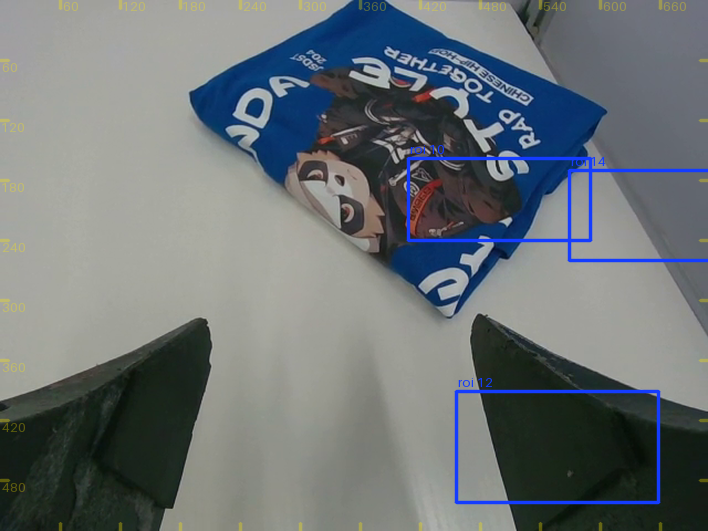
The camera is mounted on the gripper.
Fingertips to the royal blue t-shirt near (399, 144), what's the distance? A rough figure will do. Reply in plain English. It measures 18 cm.
